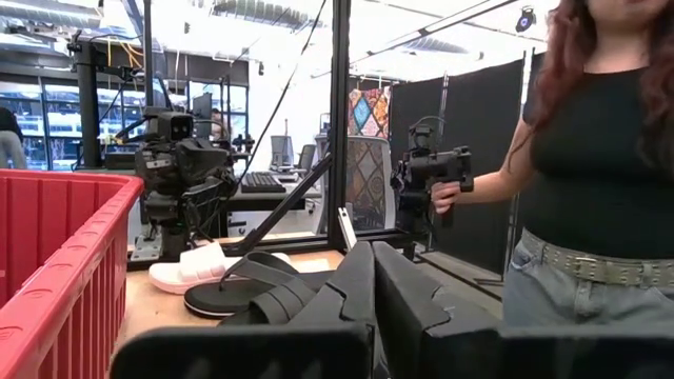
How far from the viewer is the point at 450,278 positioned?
10.372 feet

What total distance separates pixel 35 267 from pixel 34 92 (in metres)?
5.459

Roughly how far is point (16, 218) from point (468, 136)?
3.061 meters

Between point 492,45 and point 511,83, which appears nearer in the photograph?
point 511,83

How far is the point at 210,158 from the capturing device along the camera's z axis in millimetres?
592

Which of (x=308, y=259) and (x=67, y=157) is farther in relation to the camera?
(x=67, y=157)

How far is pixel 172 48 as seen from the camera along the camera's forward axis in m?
4.535

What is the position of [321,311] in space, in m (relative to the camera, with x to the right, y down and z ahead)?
(-0.003, 0.022, 0.063)

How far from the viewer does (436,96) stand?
3.219 m

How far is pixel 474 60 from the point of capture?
436.9 centimetres

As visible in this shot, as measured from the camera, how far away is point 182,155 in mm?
562

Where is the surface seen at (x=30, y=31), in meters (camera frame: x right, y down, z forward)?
(-3.786, -1.981, 4.130)

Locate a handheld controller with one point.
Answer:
[434,174]

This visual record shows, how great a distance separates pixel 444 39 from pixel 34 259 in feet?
15.134

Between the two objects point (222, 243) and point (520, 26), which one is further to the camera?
point (520, 26)

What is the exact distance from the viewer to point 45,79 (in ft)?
14.449

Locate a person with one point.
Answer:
[590, 179]

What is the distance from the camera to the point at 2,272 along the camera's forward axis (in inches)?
18.09

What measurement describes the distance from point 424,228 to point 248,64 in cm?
468.4
